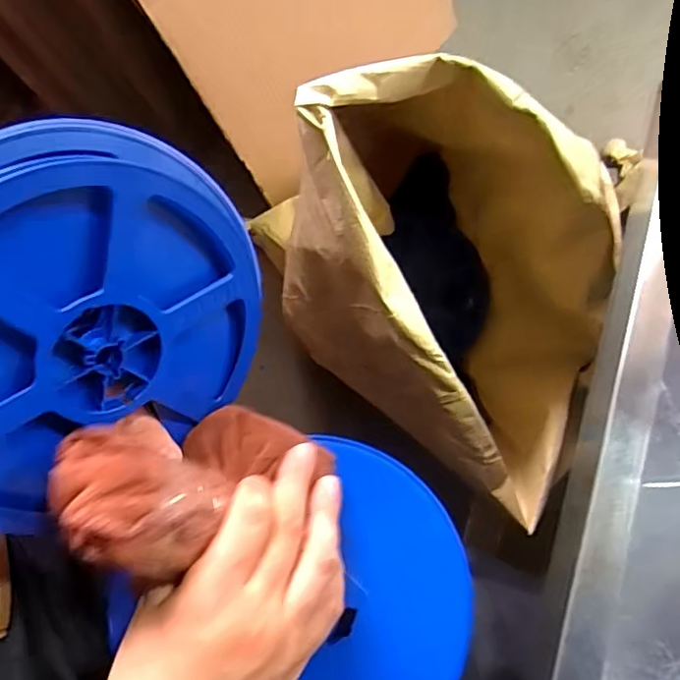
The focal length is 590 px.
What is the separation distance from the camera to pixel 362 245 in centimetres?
42.1

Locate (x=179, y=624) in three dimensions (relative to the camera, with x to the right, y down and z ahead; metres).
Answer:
(-0.070, 0.124, 0.257)

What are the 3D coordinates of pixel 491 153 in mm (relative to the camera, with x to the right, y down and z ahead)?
(130, -160, 506)

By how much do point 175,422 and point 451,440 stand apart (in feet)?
0.84

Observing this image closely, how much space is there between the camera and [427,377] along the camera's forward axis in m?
0.47

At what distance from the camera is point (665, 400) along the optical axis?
0.35 metres

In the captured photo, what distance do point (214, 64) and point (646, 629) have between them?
26.80 inches

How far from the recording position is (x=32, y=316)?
9.78 inches

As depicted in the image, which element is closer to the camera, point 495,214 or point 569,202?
point 569,202

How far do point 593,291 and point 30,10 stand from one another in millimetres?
631

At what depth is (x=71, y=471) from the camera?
24.7cm

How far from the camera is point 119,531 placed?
23.5 cm

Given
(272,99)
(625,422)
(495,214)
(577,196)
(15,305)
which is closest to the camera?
(15,305)

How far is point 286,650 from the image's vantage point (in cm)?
27.2

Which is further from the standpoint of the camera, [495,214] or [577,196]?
[495,214]

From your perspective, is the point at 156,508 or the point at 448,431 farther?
the point at 448,431

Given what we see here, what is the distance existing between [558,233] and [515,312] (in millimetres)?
155

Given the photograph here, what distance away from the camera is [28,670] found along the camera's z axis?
0.33 metres

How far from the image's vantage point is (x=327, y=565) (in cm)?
28.5

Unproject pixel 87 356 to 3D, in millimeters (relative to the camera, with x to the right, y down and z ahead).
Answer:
(-115, 7, 269)

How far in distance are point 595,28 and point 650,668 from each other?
91.6cm

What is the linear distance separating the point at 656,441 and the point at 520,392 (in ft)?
0.92

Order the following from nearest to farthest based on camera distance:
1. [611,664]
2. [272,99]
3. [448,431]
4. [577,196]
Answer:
[611,664] < [577,196] < [448,431] < [272,99]
